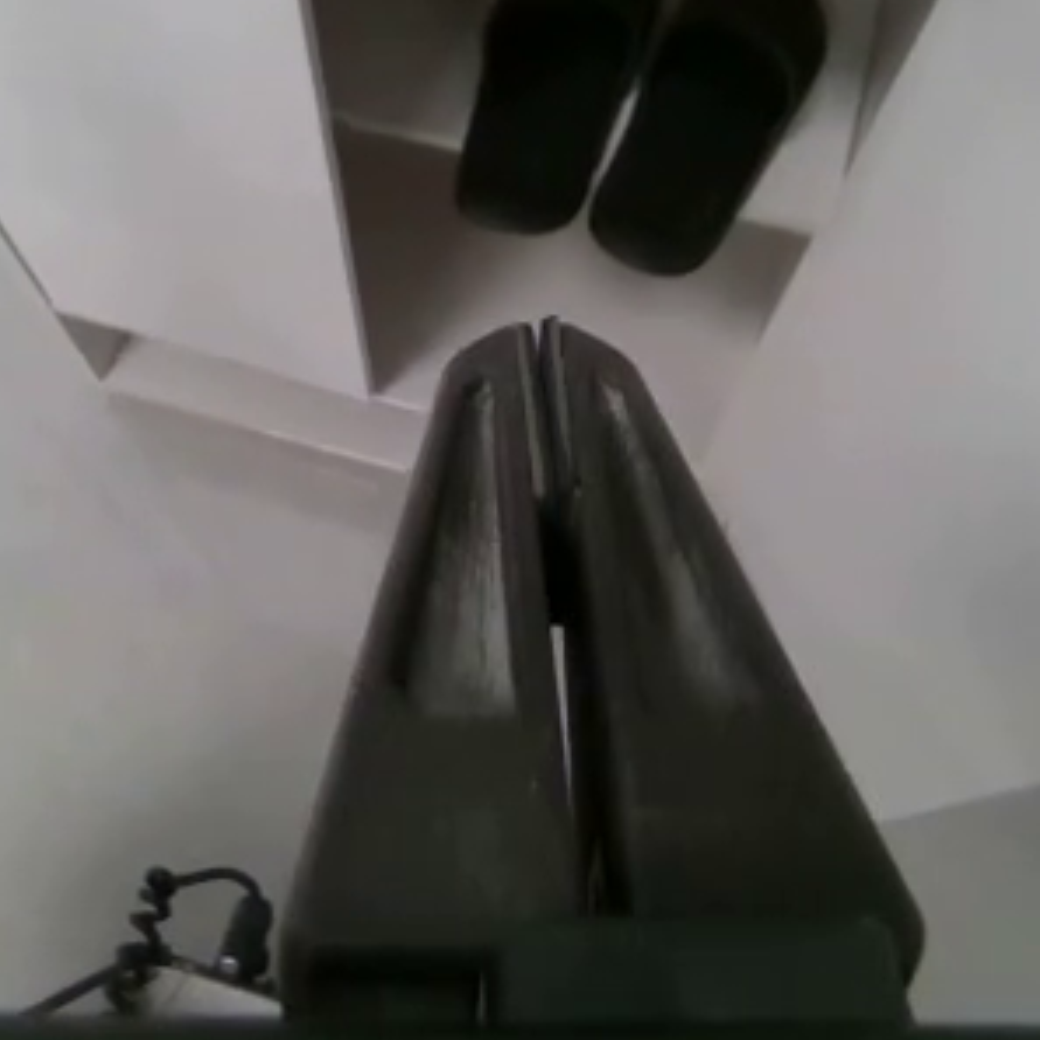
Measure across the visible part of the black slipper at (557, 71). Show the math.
True size ≈ 9.3 cm
Opposite edges: (483, 41), (623, 98)
Size in pixels = √((623 - 483)² + (98 - 41)²) = 151 px
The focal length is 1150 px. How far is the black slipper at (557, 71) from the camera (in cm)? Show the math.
Depth = focal length · true size / size in pixels = 1150 · 9.3 / 151 = 70.8 cm
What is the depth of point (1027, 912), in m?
0.918
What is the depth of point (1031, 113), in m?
0.416
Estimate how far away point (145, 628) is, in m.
1.020
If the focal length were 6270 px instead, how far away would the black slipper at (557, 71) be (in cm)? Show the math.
Depth = focal length · true size / size in pixels = 6270 · 9.3 / 151 = 386.2 cm
